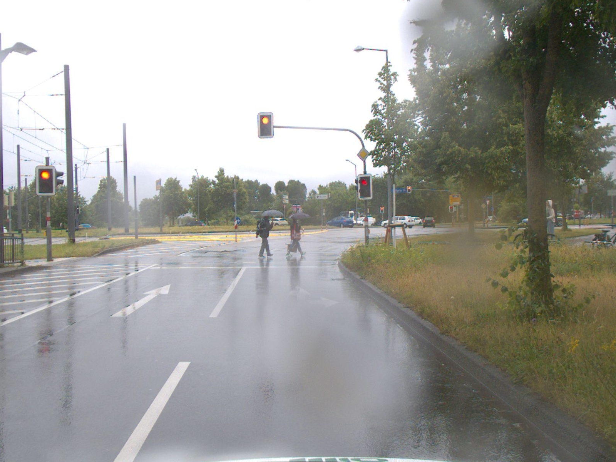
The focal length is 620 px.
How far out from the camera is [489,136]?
3620 cm

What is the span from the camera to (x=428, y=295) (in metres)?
10.4

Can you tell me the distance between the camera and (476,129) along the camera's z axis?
31855mm

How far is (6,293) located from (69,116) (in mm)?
19578

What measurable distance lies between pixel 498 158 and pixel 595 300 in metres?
23.8

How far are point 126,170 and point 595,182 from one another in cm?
3703

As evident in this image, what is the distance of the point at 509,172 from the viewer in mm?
37274

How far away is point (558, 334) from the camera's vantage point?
258 inches

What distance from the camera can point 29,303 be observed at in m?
11.5

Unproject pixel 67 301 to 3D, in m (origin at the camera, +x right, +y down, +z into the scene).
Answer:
(-4.57, 1.27, 11.82)

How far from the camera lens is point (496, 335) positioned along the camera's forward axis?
690cm

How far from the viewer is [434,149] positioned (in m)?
34.1

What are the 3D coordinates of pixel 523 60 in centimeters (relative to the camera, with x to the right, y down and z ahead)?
(273, -206, 790)

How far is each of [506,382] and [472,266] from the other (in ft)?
28.3

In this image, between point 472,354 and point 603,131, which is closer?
point 472,354

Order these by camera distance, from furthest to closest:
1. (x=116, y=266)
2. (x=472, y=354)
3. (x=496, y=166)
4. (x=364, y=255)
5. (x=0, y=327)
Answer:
(x=496, y=166), (x=116, y=266), (x=364, y=255), (x=0, y=327), (x=472, y=354)

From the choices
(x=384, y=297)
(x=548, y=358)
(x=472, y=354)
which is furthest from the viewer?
(x=384, y=297)

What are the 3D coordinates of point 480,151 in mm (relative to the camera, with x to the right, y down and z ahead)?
(9662, -4263, 34791)

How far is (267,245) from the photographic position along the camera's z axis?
80.6ft

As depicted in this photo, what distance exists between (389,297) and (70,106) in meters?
24.3

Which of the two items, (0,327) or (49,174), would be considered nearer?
(0,327)

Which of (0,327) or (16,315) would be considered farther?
(16,315)

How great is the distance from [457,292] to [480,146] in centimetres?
2542
